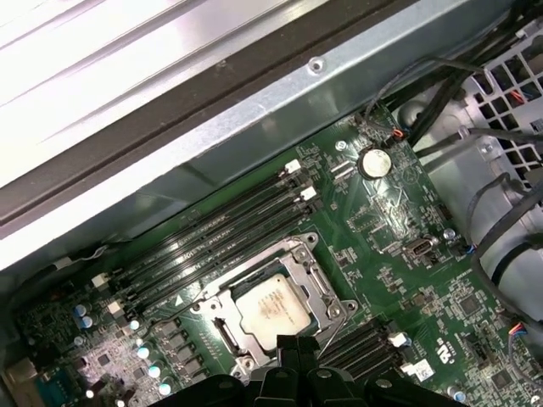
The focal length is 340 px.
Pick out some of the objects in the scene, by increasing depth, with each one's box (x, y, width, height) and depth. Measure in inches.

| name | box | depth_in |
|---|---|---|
| black cable | [471, 181, 72, 151] | 6.8 |
| black cable | [6, 243, 119, 67] | 7.2 |
| black cable | [363, 56, 121, 75] | 8.0 |
| green motherboard | [17, 114, 521, 293] | 9.4 |
| black cable | [491, 233, 52, 54] | 9.8 |
| black cable | [507, 179, 22, 17] | 10.0 |
| black cable | [465, 173, 46, 72] | 10.1 |
| black cable | [416, 128, 127, 31] | 10.2 |

